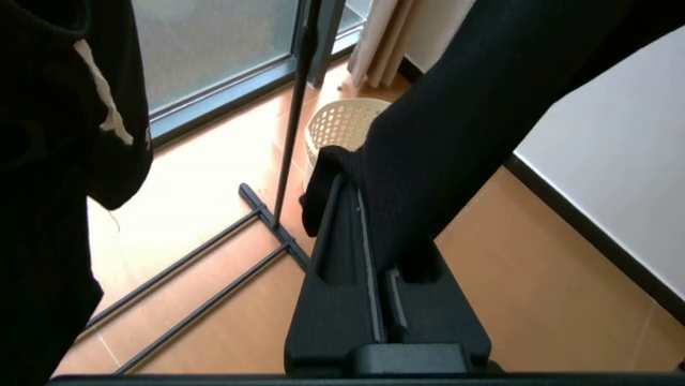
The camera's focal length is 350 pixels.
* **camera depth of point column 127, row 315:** 41.8 inches
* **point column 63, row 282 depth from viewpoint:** 15.3 inches
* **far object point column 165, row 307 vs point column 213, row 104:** Point column 213, row 104
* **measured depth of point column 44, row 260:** 13.8 inches
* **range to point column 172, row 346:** 40.8 inches
